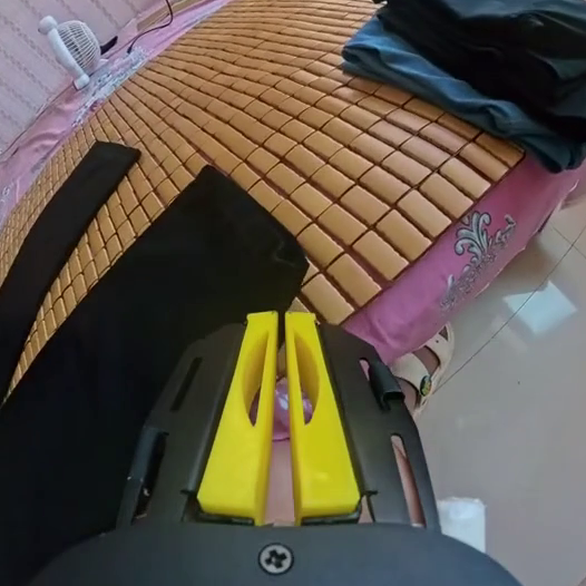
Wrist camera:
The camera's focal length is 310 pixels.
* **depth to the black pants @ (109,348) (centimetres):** 29.6
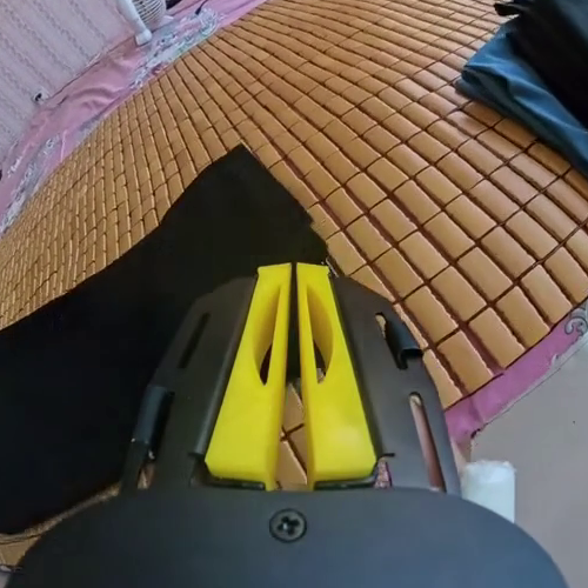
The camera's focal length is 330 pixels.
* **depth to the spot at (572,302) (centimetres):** 18.8
